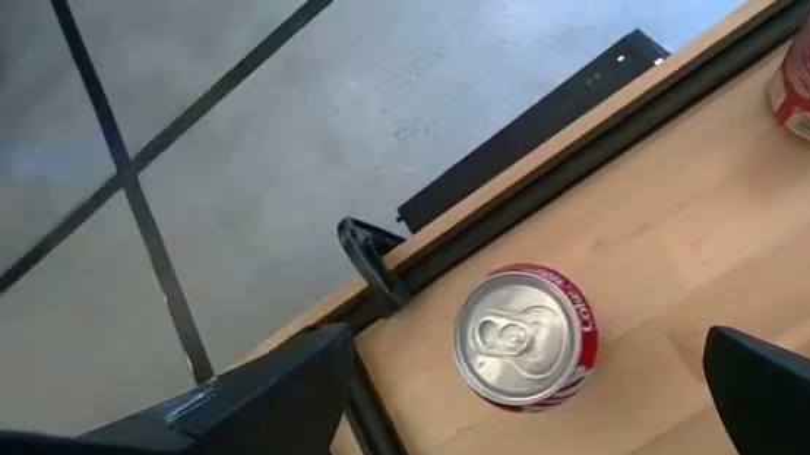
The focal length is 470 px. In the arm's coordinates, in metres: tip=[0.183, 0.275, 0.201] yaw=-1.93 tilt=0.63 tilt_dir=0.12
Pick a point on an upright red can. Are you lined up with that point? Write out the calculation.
Upright red can: pixel (525, 337)
Spot straight below the gripper: (566, 356)
Error right in the image ~ -0.016 m
Error up in the image ~ 0.009 m
Image right, in the arm's axes = (cos(yaw), sin(yaw)) = (cos(-1.93), sin(-1.93)) = (-0.352, -0.936)
Image up, in the arm's axes = (-sin(yaw), cos(yaw)) = (0.936, -0.352)
Move = error right * image right + error up * image up = -0.016 * (-0.352, -0.936) + 0.009 * (0.936, -0.352) = (0.014, 0.012) m
Goal = tip + move = (0.183, 0.275) + (0.014, 0.012) = (0.197, 0.287) m
Distance to move = sqrt(0.014**2 + 0.012**2) = 0.018 m
Lined up (within 0.02 m)? 0.018 < 0.02, so yes
